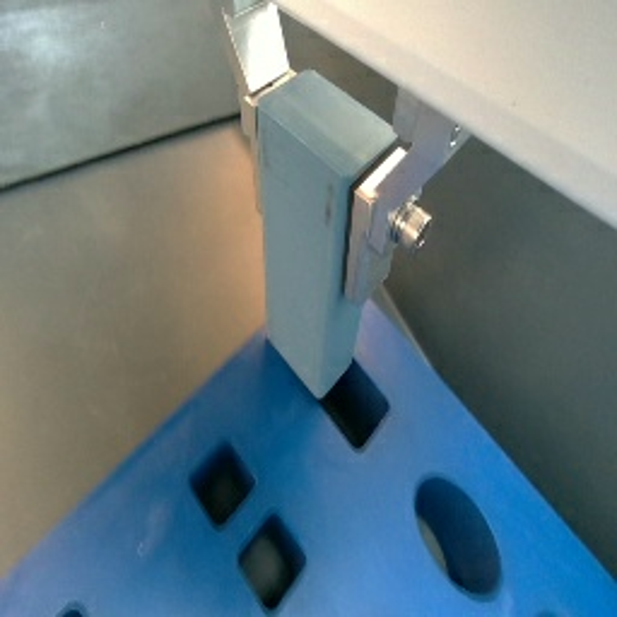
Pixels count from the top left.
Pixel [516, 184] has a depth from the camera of 212 millimetres.
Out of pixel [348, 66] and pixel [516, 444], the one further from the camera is pixel [348, 66].
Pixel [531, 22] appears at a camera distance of 66 millimetres.
